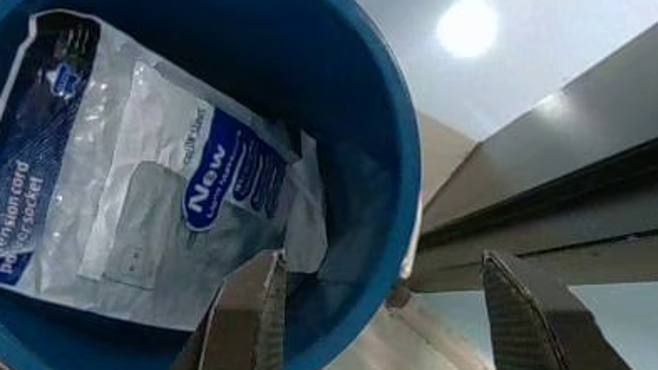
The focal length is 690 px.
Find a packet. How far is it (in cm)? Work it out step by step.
Position in the image: (129, 200)
Endpoints: (116, 319), (187, 72)
Span in the image = √((187 - 116)² + (319 - 72)²) = 257 px
Physical span ≈ 18.3 cm
Depth = focal length · physical span / span in the image = 690 · 18.3 / 257 = 49.1 cm
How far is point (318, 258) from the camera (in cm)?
62.9
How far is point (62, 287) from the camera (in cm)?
43.2
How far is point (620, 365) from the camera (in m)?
0.080
